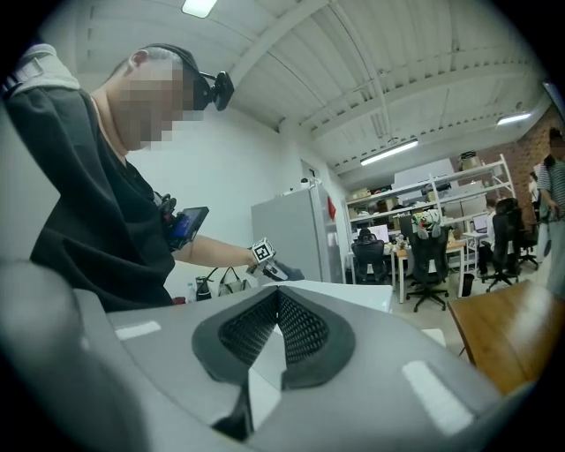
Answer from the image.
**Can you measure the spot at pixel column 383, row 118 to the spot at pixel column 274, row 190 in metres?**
~2.22 m

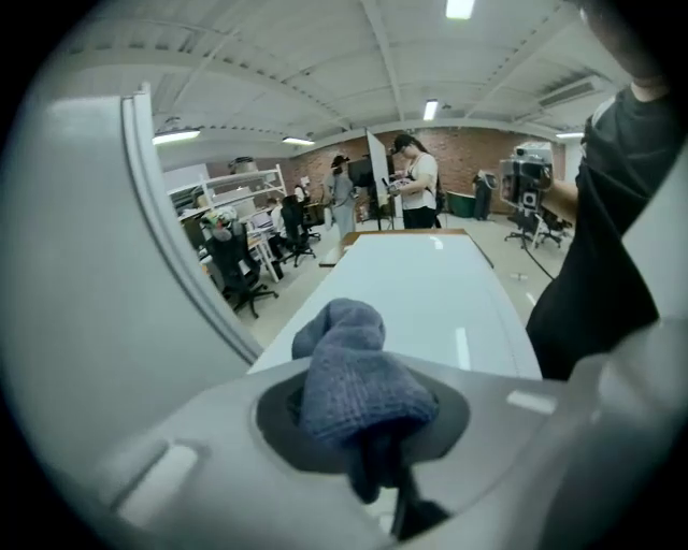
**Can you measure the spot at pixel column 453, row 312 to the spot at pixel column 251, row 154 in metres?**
~4.62 m

